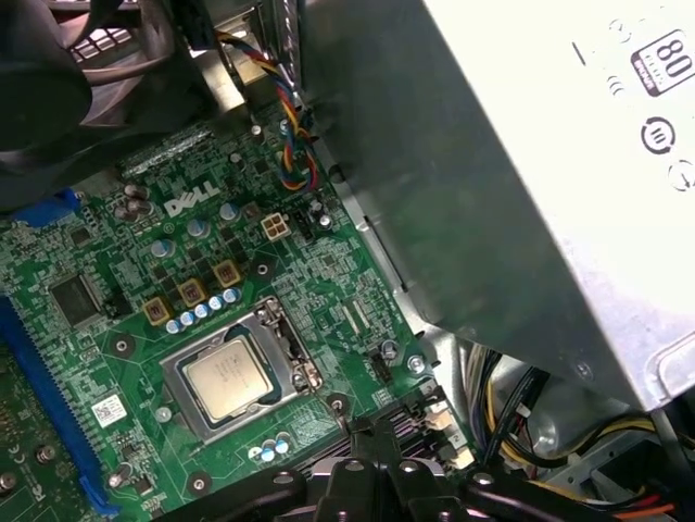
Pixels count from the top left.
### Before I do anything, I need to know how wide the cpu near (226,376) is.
3.2 centimeters

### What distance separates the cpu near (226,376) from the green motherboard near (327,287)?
6.3 centimeters

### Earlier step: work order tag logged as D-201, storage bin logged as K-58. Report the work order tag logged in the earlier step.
D-201

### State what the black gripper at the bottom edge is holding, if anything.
nothing that can be seen

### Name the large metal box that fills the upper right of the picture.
a power supply unit

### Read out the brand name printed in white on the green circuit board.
DELL

